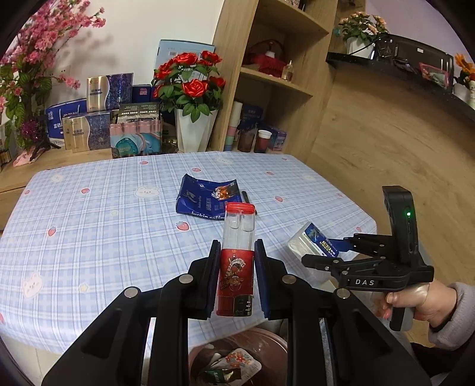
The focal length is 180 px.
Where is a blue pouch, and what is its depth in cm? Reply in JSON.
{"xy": [205, 196], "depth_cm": 44.7}
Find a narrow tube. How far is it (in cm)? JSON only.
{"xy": [237, 258], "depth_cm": 11.1}
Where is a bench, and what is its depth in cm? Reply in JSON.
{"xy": [89, 237], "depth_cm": 27.4}
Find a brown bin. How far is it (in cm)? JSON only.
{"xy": [267, 338], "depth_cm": 34.3}
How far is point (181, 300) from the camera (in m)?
0.063
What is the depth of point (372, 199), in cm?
65.6
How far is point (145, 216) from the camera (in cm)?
36.7
